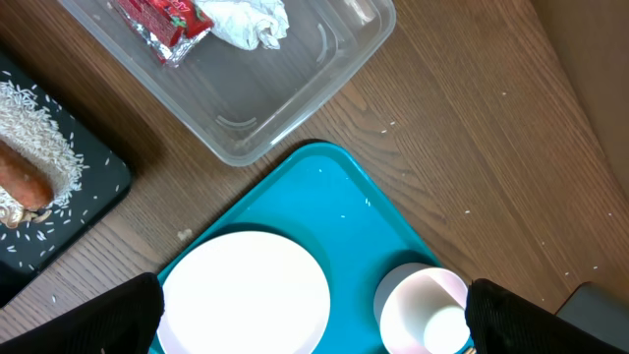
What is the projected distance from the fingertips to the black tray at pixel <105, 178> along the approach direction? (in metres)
0.208 metres
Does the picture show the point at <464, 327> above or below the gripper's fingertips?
below
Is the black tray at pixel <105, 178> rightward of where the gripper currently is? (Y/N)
N
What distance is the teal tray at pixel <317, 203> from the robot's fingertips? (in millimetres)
274 millimetres
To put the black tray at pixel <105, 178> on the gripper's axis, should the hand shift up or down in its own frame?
down
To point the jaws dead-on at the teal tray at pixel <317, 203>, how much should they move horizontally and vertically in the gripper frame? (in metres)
right by 0.003 metres, down by 0.116 metres
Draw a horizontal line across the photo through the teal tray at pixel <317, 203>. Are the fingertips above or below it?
below
